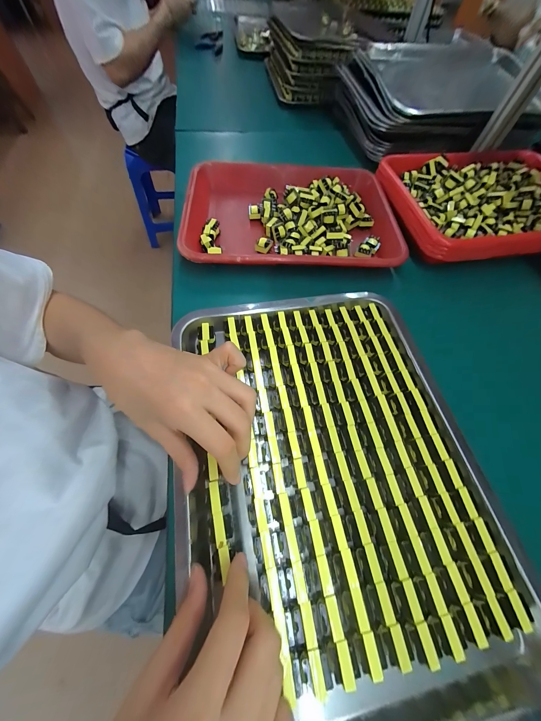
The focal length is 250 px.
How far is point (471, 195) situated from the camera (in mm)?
396

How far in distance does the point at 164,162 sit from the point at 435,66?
1040mm

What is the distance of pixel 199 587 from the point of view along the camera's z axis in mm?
179

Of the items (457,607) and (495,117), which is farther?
(495,117)

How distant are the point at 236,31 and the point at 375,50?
0.79m

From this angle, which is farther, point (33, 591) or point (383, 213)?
point (383, 213)

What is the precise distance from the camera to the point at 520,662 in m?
0.19

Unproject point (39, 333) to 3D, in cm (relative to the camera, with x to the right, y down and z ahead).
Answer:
(-25.9, -3.0, 27.7)

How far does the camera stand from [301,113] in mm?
696

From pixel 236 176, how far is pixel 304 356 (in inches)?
15.15

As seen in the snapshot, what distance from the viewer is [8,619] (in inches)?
6.70

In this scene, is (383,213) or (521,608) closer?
(521,608)

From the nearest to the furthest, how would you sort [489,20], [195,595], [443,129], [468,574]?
[195,595], [468,574], [443,129], [489,20]

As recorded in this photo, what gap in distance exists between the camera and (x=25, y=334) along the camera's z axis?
0.853ft

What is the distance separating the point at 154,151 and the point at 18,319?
1.24 m

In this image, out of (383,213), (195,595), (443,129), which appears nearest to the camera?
(195,595)

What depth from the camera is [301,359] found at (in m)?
0.29

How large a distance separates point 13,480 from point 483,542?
1.272 feet

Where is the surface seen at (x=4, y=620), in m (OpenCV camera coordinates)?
(-0.181, 0.177, 0.168)

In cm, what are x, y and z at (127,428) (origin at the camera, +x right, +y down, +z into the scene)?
(-20.0, 9.5, 34.4)

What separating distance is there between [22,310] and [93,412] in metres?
0.13

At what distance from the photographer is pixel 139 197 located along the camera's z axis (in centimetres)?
132.7

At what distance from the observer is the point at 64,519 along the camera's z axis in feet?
0.71
